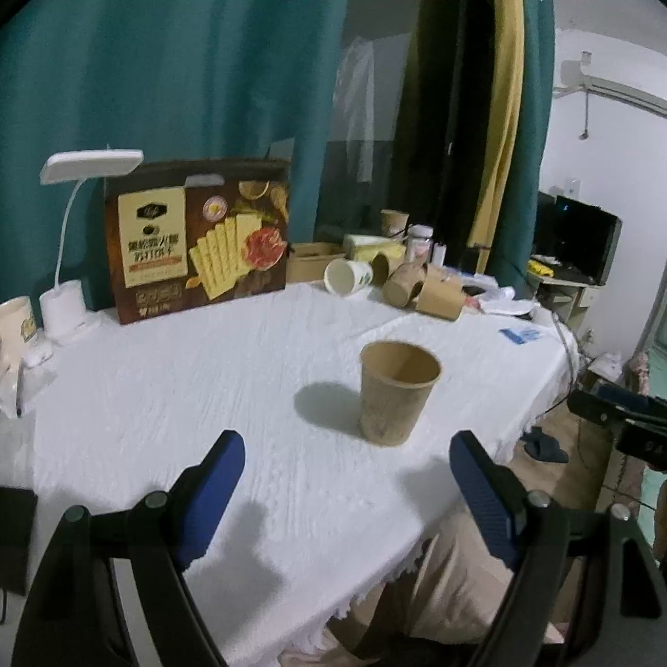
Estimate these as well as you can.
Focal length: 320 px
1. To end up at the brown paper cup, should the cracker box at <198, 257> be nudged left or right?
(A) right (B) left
A
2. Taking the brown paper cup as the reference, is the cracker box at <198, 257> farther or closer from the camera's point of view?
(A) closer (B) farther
B
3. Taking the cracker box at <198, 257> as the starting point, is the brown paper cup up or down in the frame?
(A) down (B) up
A
